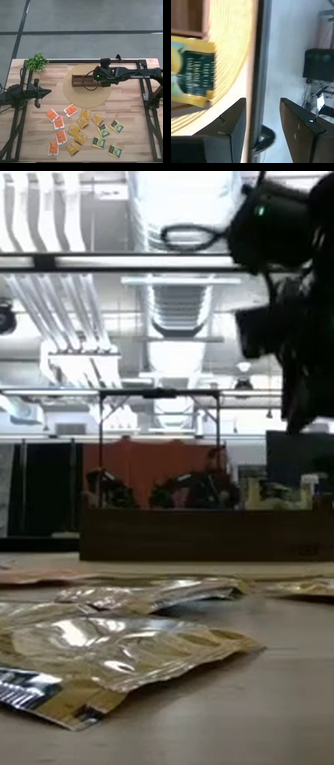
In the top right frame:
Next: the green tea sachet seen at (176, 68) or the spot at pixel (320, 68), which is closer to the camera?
green tea sachet seen at (176, 68)
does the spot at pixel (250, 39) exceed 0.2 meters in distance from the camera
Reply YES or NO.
YES
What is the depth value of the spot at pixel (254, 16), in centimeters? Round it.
28
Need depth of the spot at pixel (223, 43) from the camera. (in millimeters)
241
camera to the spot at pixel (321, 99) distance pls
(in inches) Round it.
112
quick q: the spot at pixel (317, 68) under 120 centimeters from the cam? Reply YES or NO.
NO
